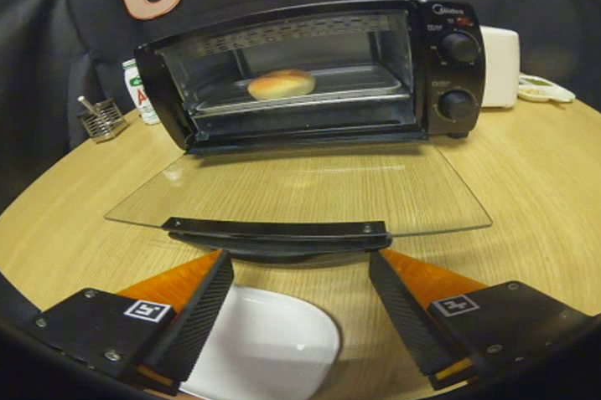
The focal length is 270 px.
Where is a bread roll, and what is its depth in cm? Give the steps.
Pixel: (280, 84)
Opposite edges: (246, 89), (314, 80)
Size in the image = √((314 - 246)² + (89 - 80)²) = 69 px
Real size ≈ 8.3 cm
Depth = focal length × real size / size in the image = 270 × 8.3 / 69 = 32.5 cm
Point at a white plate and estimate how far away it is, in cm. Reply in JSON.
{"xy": [266, 350], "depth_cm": 12.5}
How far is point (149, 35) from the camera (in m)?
0.82
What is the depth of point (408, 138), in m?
0.26
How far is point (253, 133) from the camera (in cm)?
32.7
